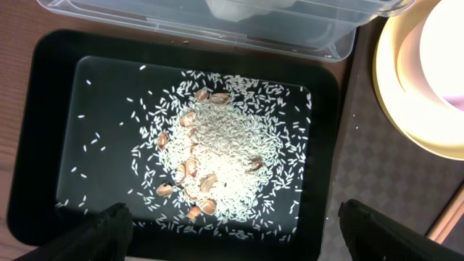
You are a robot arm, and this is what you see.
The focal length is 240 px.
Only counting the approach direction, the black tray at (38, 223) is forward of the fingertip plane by 0.084 meters.
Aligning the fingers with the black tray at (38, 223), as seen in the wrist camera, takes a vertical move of 0.099 meters down.
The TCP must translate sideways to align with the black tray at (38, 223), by 0.180 meters to the left.
